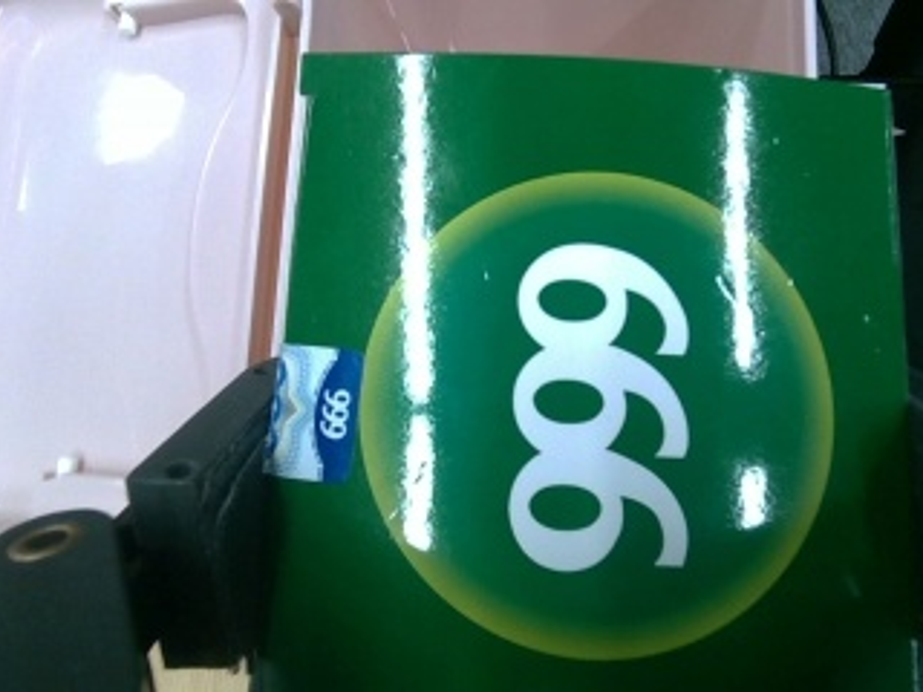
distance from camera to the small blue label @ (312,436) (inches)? ~3.0 inches
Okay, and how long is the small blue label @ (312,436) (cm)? ~1.6 centimeters
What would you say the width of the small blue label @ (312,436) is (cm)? ~1.0 centimeters
